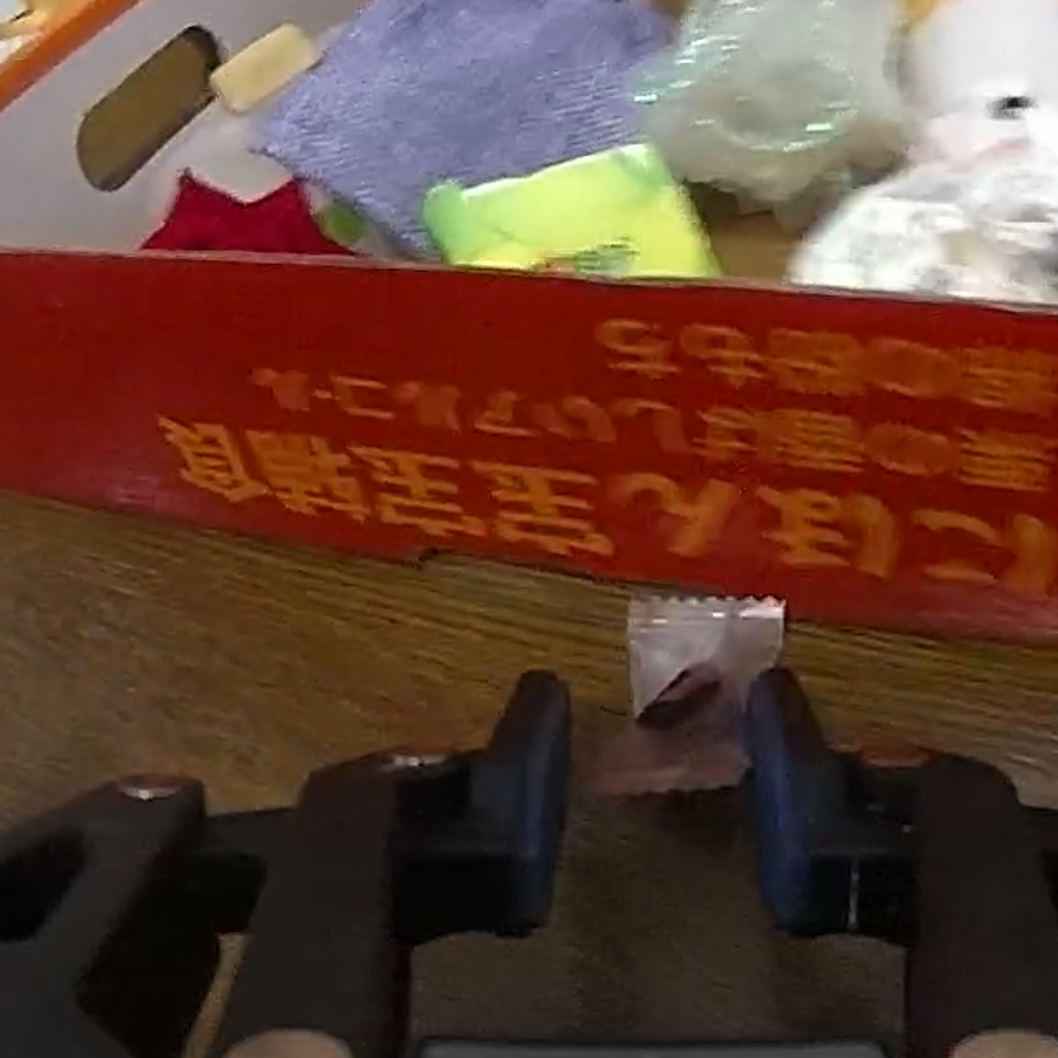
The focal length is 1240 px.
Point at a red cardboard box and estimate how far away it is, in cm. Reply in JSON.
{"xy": [490, 443], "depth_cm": 18.9}
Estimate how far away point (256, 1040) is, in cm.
5.7
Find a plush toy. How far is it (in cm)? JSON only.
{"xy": [1053, 95], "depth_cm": 22.7}
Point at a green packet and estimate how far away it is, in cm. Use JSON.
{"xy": [572, 211], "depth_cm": 23.5}
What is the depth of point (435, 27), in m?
0.281
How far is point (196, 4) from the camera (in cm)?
32.6
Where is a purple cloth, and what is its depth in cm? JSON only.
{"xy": [473, 78], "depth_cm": 26.9}
